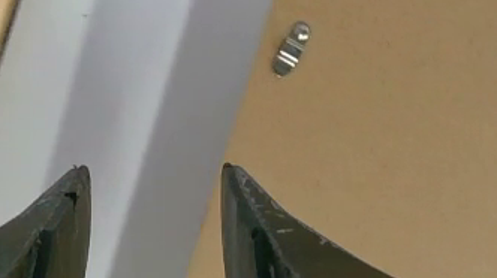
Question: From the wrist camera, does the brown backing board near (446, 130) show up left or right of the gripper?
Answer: right

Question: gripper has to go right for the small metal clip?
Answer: yes

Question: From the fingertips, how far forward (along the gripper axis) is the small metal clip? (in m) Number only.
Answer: 0.079

